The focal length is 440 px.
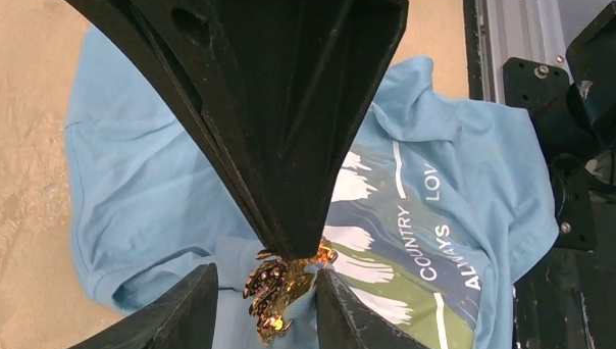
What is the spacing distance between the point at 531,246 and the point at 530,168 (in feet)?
0.232

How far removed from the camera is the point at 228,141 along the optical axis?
0.109 m

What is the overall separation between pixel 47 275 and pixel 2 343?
49mm

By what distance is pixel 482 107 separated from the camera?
0.423 m

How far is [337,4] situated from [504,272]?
30.8 centimetres

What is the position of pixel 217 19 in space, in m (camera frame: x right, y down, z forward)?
(-0.017, -0.029, 0.085)

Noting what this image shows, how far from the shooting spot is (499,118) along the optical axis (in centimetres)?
41.9

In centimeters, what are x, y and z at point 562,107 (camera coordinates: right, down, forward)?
(21.3, -5.5, 38.0)

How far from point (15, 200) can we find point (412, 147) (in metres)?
0.314

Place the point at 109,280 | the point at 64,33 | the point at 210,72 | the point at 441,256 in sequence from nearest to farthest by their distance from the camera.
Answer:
the point at 210,72 < the point at 109,280 < the point at 441,256 < the point at 64,33

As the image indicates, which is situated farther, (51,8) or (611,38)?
(51,8)

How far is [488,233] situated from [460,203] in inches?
1.38

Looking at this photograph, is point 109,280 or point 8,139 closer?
point 109,280

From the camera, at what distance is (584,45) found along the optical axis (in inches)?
13.37

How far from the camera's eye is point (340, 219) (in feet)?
1.144

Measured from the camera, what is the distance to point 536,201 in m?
0.378

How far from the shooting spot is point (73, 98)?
345 millimetres

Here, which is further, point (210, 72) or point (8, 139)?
point (8, 139)

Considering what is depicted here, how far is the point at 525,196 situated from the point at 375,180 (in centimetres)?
13.0

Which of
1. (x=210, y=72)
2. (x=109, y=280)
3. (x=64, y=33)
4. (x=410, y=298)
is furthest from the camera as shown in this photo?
(x=64, y=33)

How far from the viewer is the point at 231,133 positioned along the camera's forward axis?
10.6 centimetres

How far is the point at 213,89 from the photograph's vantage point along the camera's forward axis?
0.098 meters

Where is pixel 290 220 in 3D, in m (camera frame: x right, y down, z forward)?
(-0.005, 0.013, 0.126)
